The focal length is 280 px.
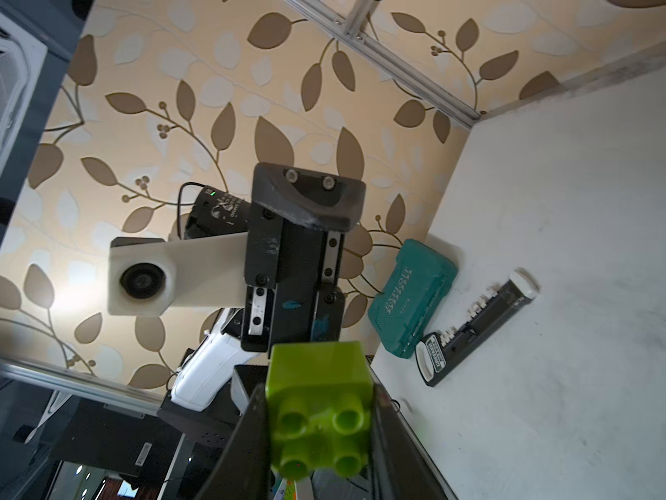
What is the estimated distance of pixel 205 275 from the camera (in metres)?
0.194

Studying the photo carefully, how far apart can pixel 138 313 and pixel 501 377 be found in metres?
0.518

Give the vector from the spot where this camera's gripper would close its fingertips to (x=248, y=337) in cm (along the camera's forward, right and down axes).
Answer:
(11.2, -5.9, 1.2)

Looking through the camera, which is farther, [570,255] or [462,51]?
[462,51]

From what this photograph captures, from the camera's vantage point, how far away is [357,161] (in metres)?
0.792

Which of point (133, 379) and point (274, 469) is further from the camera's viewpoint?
point (133, 379)

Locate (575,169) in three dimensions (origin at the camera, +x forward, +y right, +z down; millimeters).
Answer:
(480, 400, -124)

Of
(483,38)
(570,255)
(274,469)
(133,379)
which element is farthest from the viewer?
(133,379)

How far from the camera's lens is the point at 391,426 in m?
0.078

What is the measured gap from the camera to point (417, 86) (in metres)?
0.769

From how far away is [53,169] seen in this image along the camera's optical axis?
2.147 ft

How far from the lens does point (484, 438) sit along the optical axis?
45.9 cm

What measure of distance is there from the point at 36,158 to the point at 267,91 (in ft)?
1.928

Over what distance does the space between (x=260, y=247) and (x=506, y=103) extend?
78.3 cm

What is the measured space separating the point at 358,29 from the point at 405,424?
2.894 feet

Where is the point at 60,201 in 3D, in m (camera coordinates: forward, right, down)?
(0.668, -0.687, -0.114)

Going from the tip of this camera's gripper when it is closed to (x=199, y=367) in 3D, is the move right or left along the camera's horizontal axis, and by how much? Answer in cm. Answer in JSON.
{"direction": "left", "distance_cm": 16.1}

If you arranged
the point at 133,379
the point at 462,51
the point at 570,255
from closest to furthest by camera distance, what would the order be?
the point at 570,255
the point at 462,51
the point at 133,379

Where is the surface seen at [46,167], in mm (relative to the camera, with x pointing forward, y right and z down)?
(651, -708, -189)

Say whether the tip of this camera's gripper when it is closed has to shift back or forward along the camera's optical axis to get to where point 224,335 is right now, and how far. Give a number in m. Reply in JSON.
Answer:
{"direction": "forward", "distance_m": 0.219}

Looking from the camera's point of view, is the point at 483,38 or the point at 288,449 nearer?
the point at 288,449

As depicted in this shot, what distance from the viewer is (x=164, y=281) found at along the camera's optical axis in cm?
17.8

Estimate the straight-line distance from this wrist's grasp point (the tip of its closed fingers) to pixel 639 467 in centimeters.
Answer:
41.2

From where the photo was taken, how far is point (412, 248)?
763mm

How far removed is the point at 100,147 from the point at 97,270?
29.6cm

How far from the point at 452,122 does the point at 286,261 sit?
805 mm

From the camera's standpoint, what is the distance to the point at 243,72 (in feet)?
2.276
